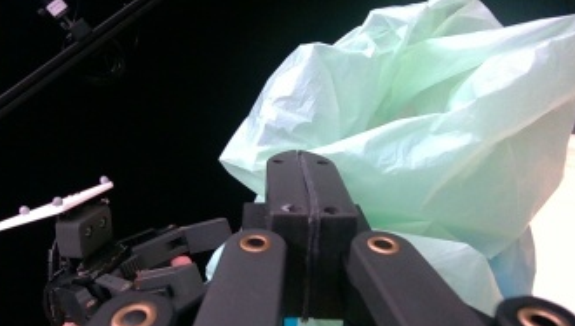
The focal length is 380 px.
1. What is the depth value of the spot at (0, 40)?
Approximately 30.6 inches.
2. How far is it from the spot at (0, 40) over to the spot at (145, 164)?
Approximately 17.3 inches.
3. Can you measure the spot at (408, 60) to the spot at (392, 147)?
Approximately 2.2 inches.
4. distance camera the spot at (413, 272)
Approximately 2.6 inches.
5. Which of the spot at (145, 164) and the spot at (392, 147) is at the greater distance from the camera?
The spot at (145, 164).
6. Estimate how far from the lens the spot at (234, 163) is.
Approximately 6.0 inches.
